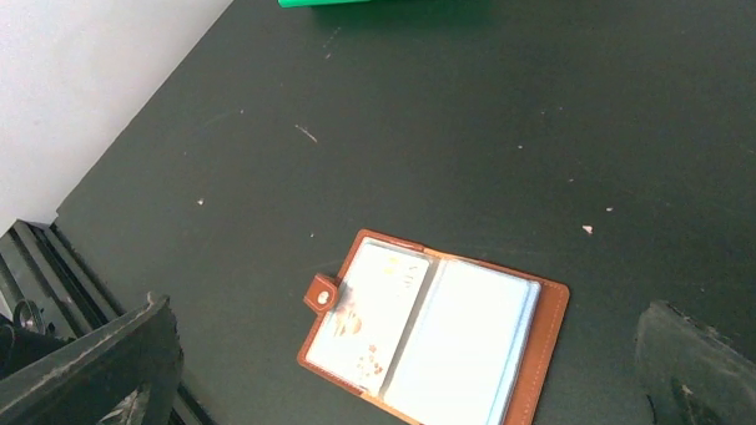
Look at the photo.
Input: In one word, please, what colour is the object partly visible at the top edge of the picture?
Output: Green
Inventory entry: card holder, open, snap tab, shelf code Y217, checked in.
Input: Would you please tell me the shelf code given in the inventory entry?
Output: Shelf code Y217
Input: Guess how far the point at pixel column 403, row 314 is from the lens.
Output: 31.3 cm
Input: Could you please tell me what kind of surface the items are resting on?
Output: They are resting on a dark, flat surface with small pale specks and scuffs.
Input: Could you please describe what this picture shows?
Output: An open brown card holder or small wallet with clear pockets lies on a dark, speckled surface, with parts of a gripper at the lower corners and a bit of a green object at the top edge.
